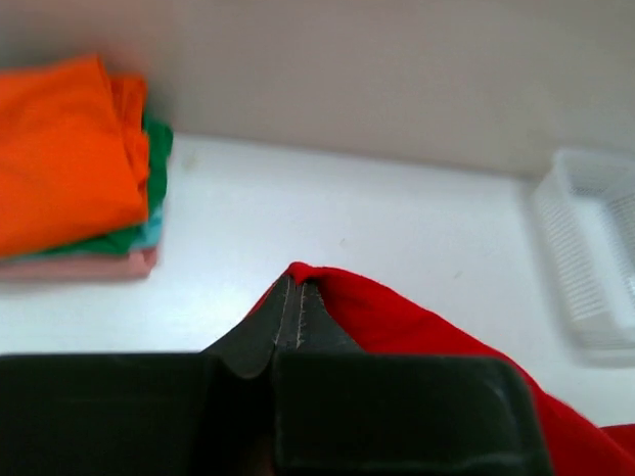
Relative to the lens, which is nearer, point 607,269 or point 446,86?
point 446,86

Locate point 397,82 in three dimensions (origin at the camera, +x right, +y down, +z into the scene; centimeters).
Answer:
(11.3, -22.1, 57.1)

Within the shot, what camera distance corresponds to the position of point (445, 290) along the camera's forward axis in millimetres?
652

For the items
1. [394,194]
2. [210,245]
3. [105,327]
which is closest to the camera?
[105,327]

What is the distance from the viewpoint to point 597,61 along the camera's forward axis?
21.45 inches

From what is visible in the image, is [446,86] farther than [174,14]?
Yes

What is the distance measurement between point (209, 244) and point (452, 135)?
0.44 meters

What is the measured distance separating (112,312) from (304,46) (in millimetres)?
414

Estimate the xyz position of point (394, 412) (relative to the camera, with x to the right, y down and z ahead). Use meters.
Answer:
(0.006, 0.014, 0.031)

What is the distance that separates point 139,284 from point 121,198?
138 millimetres

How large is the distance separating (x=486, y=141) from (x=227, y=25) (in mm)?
472

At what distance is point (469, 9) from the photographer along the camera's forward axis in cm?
46.6

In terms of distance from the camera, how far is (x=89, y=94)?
1.448ft

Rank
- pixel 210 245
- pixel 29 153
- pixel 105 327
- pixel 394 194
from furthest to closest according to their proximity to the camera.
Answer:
pixel 394 194, pixel 210 245, pixel 105 327, pixel 29 153

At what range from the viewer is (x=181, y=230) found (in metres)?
0.57

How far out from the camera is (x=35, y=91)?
16.56 inches

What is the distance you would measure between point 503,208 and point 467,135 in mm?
172

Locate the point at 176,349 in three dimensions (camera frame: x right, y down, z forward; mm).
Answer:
(-178, 142, 502)

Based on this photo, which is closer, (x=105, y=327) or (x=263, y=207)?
(x=105, y=327)

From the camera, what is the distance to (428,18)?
0.48 meters

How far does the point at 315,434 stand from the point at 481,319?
0.68 m

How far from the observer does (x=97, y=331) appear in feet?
1.59

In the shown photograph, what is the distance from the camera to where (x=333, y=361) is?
0.111 feet
